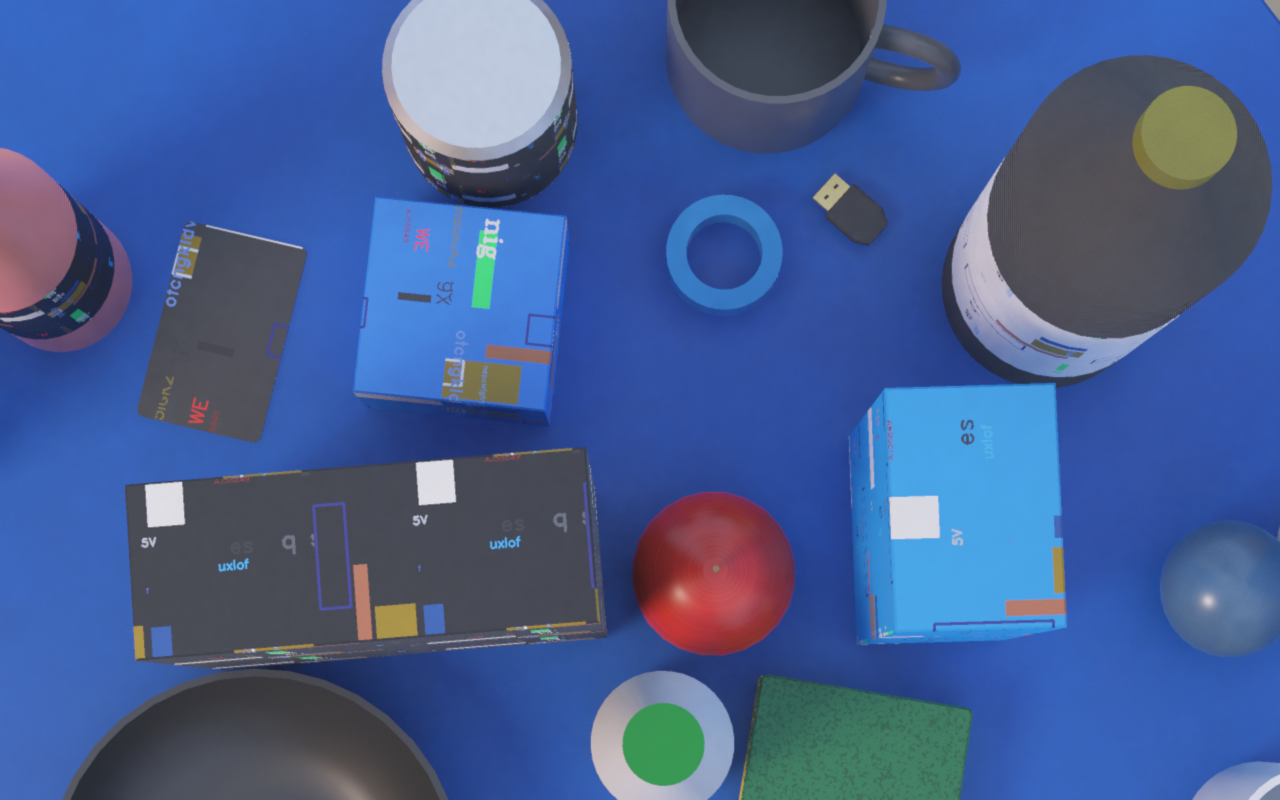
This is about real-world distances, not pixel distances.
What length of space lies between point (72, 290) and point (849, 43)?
346 mm

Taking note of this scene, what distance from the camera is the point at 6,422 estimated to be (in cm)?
116.4

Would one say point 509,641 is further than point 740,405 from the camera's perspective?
No

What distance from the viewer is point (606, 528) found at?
1159 mm

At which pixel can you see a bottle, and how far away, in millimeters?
(662,739), 997 millimeters

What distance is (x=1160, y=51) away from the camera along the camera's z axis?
1182mm

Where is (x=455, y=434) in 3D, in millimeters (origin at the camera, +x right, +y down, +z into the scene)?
(-78, 15, 1163)

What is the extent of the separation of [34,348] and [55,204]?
152 mm

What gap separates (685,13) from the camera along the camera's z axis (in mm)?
1180

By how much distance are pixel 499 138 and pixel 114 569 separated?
0.26 m

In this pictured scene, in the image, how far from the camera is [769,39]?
117.9cm

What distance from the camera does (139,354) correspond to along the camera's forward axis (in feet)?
3.83

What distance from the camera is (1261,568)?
1103 millimetres

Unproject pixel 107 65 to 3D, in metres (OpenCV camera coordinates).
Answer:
(-0.229, -0.144, 1.182)

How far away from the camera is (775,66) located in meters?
1.18

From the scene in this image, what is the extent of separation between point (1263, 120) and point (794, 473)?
0.25m

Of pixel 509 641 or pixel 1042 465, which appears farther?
pixel 509 641

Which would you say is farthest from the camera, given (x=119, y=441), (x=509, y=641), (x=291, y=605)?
(x=119, y=441)
